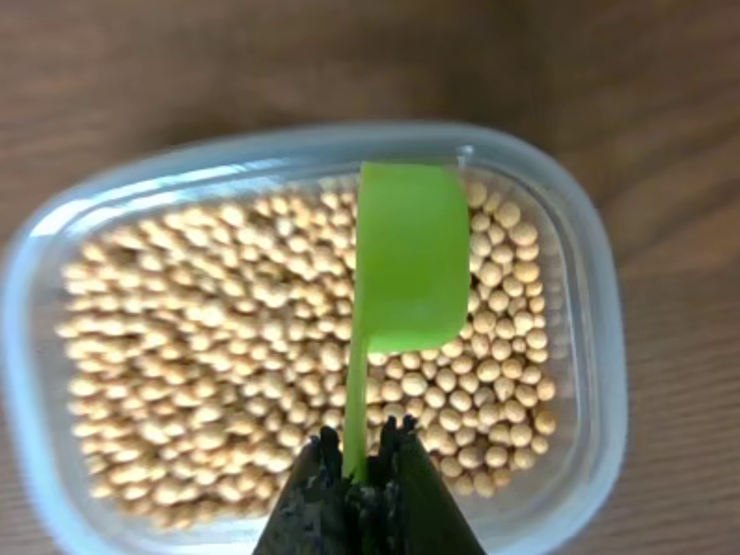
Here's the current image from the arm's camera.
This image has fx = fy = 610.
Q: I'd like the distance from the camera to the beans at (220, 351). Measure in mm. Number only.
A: 177
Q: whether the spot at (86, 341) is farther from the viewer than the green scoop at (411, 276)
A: Yes.
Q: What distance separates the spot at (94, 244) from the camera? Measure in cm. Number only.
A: 17
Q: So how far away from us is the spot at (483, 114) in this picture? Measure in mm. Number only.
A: 216
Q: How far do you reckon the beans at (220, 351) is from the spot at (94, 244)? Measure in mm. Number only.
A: 47
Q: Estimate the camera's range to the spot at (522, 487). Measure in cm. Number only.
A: 17
